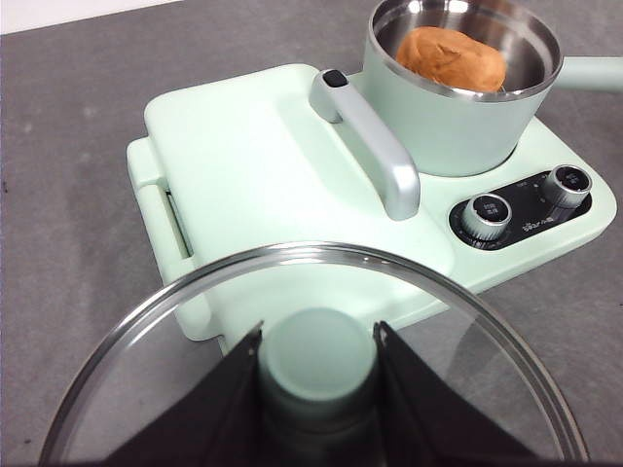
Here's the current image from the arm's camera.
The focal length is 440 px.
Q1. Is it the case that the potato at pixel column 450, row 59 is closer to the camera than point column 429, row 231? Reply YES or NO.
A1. NO

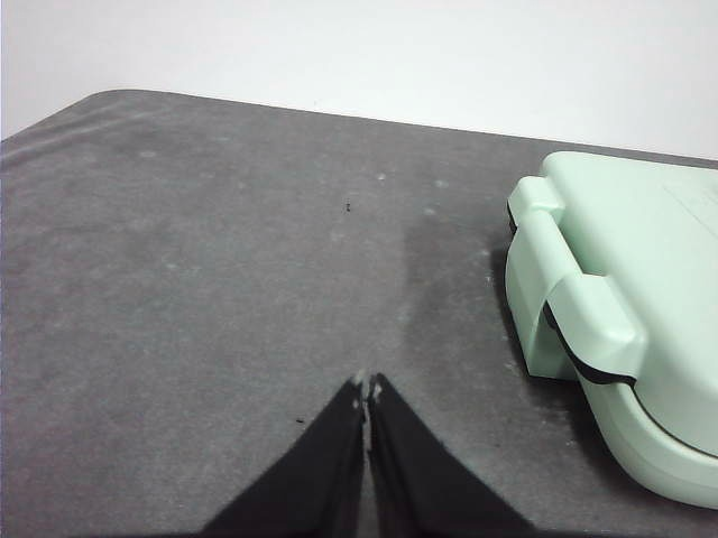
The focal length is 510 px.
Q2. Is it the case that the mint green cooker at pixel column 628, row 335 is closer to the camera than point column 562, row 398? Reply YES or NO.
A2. YES

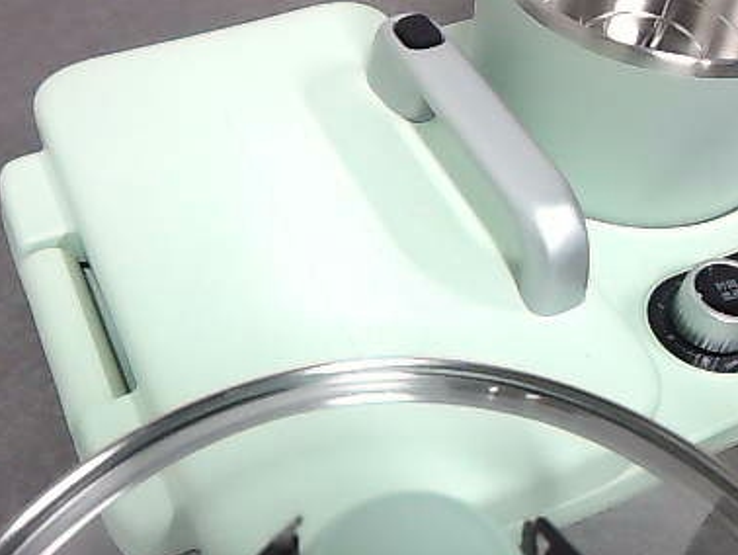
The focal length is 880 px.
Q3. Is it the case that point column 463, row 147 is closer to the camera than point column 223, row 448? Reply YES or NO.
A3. NO

